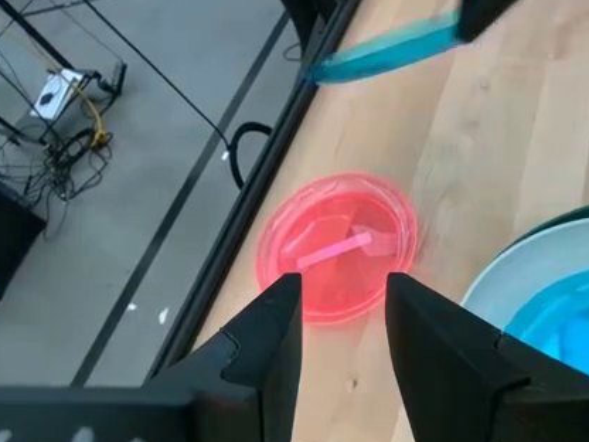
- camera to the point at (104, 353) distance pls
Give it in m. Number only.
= 1.74
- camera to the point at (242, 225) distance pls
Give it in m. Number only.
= 0.50
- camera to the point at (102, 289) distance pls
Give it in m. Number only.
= 1.94
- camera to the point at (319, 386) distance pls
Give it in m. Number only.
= 0.37
